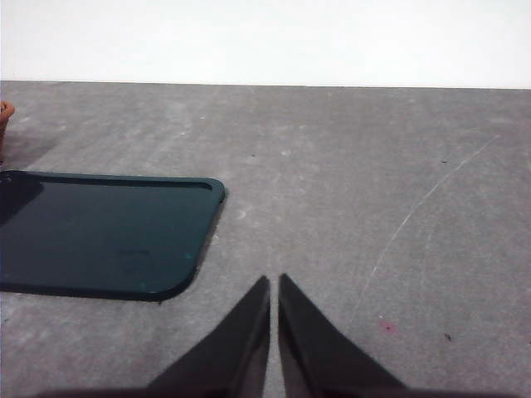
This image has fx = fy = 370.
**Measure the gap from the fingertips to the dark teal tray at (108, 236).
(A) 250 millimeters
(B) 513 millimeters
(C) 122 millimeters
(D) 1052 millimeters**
(A)

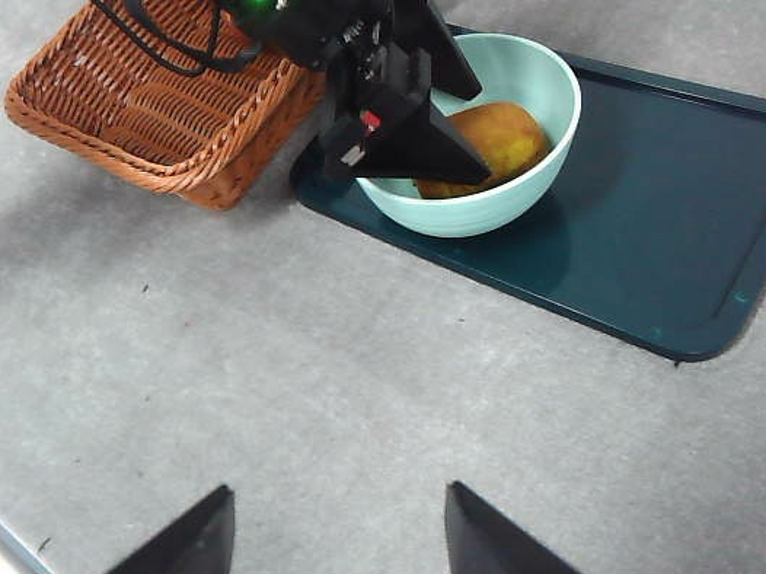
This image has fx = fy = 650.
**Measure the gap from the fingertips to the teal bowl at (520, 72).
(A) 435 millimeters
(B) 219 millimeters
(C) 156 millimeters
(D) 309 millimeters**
(D)

